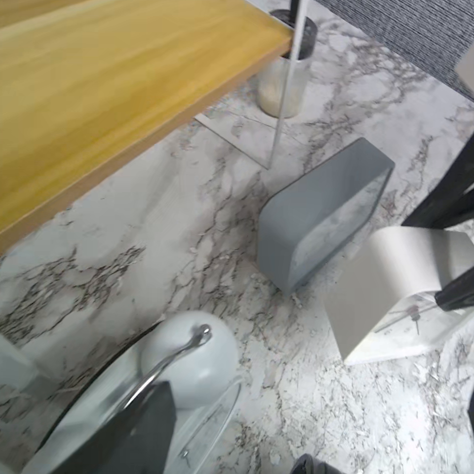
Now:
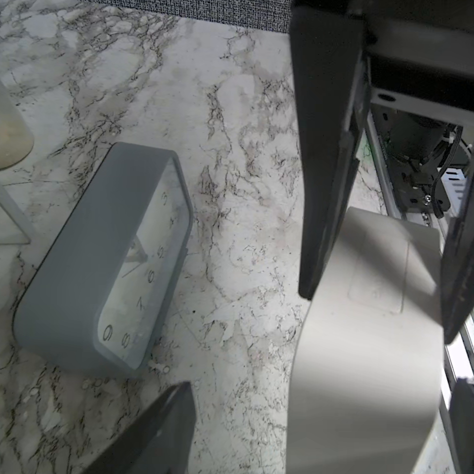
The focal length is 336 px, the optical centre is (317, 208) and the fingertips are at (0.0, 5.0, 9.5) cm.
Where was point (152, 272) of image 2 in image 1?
[328, 235]
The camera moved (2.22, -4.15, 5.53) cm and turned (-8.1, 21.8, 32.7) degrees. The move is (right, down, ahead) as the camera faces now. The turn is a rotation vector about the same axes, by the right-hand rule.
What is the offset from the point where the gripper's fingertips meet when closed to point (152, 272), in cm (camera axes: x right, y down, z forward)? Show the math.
Same point in image 1: (328, 235)
Lens distortion: small
Without the rotation = (328, 235) rotated by (8.1, -21.8, -32.7) degrees = (203, 216)
Disparity in y = 216 - 272 = -56 px
Pixels from centre = 216 - 208 = 8 px
Depth = (focal length * move down - pixels from centre * move ahead) / disparity = (336 * (-4.15) - 8 * 5.53) / (-56) = (-1394.4 - 44.24) / (-56) = -1438.64 / (-56) = 25.7 cm
Right of the camera ≈ -12.7 cm
Down from the camera ≈ 4.5 cm
Offset = (right, down, depth) - fingertips = (-12.7, 4.5, 25.7) - (0.0, 5.0, 9.5) = (-12.7, -0.5, 16.2) cm
Between the fingers? no
